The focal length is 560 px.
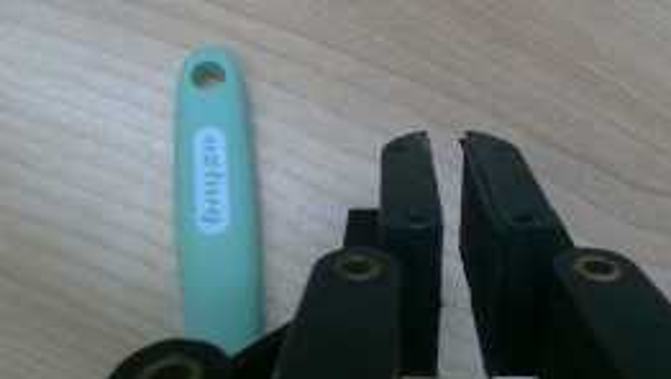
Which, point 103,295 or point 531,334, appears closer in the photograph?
point 531,334

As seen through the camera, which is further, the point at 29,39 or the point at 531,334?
the point at 29,39

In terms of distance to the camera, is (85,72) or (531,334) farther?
(85,72)

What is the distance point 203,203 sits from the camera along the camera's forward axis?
0.12 metres

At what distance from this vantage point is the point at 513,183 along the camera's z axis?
0.08 m

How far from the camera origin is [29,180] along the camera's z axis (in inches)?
5.26

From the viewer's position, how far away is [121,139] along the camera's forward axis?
137 mm

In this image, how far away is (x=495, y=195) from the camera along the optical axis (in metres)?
0.08

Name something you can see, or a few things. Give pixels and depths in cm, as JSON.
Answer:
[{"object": "mint handle", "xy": [213, 208], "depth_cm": 12.5}]

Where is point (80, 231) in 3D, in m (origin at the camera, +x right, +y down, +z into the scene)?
(-0.056, 0.009, 0.131)

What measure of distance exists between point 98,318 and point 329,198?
55 mm

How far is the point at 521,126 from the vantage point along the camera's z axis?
14.0 cm

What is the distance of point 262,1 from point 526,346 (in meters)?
0.11

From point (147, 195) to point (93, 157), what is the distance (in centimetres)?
1.6

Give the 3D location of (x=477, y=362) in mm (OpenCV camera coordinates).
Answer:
(32, 39, 125)

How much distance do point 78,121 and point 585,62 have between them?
0.429 ft

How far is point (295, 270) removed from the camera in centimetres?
13.0

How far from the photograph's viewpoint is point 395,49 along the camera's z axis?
145mm
